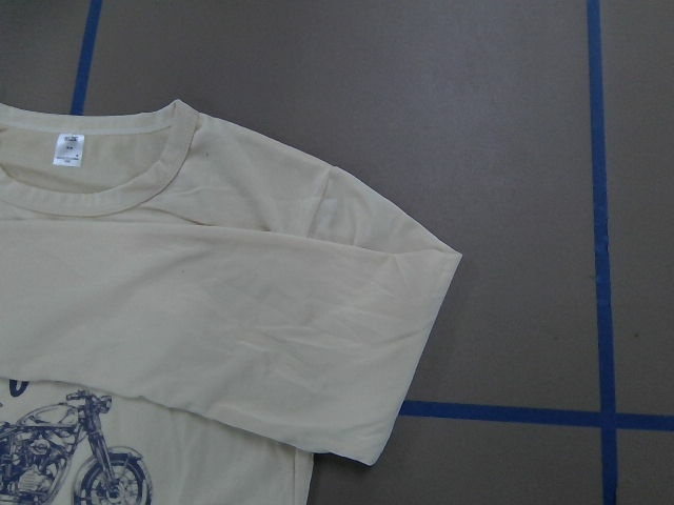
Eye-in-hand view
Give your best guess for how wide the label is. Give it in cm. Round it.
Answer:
2 centimetres
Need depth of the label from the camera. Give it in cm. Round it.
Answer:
37 centimetres
